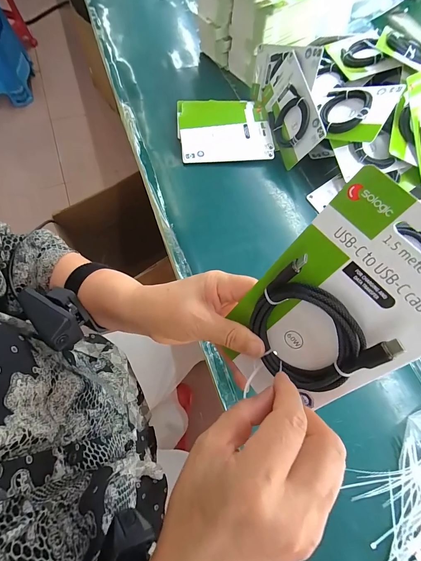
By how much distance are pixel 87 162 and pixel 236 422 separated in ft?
5.917

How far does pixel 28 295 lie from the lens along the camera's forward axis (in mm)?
266

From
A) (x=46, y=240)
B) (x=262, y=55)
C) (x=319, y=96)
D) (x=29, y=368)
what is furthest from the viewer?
(x=262, y=55)

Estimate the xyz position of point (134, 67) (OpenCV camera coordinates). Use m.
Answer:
(-0.188, -0.527, 0.695)

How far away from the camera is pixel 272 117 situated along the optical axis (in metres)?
0.569

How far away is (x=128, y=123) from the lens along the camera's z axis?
1.945 feet

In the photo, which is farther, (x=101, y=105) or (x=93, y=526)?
(x=101, y=105)

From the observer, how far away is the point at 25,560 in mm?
172

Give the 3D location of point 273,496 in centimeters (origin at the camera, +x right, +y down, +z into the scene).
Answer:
(3.0, 10.3, 13.4)

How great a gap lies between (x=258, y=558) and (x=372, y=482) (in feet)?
0.945

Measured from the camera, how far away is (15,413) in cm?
20.9

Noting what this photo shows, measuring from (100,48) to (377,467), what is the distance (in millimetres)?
1007

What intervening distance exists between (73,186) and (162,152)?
1.262m

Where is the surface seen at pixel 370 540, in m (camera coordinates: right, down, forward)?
(0.178, 0.289, 0.313)

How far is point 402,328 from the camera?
0.536 feet

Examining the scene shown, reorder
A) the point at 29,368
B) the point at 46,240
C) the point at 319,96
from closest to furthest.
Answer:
the point at 29,368
the point at 46,240
the point at 319,96

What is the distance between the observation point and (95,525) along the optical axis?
23.3 cm

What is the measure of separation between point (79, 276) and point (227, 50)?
693 millimetres

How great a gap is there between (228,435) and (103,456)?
6.95 inches

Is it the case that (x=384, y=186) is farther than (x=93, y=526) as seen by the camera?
No

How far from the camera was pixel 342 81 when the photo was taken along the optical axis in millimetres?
525

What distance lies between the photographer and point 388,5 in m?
0.733

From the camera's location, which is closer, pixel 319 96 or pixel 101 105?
pixel 319 96
